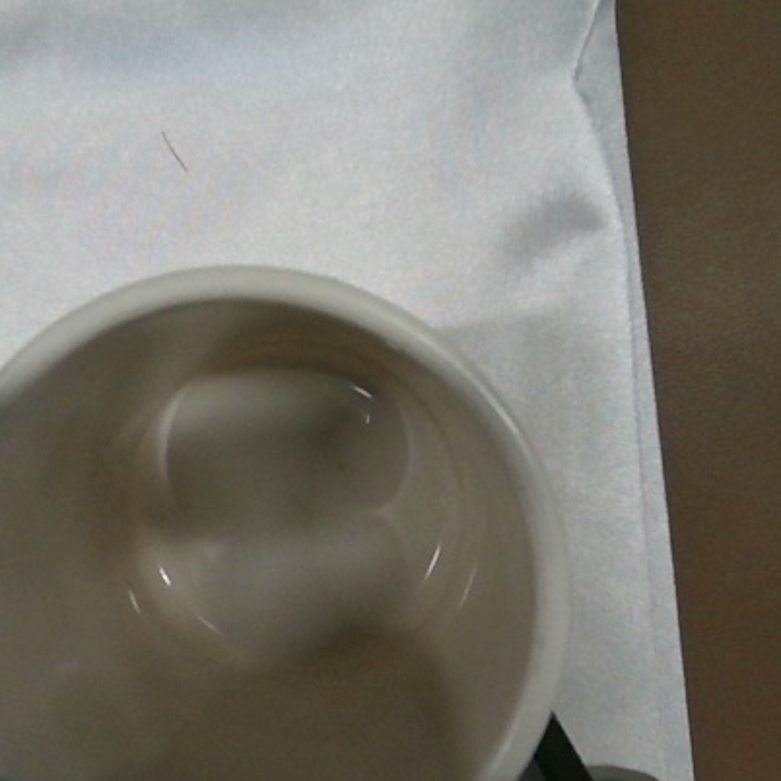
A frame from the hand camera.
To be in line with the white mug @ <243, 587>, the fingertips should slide 0.01 meters to the left.
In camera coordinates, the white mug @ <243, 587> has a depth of 0.18 meters.
